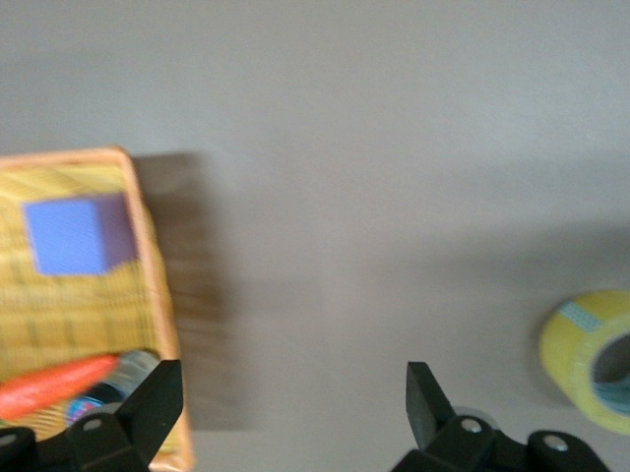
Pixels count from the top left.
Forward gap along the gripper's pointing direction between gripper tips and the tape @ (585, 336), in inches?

5.0 in

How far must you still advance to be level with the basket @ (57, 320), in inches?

8.8 in

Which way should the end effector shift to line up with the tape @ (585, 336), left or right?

Right

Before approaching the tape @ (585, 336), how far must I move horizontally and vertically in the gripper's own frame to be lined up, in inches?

Right: 8.6 in and down: 0.9 in

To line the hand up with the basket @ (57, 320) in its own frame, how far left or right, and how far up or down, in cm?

Left: 25.9 cm and down: 4.0 cm

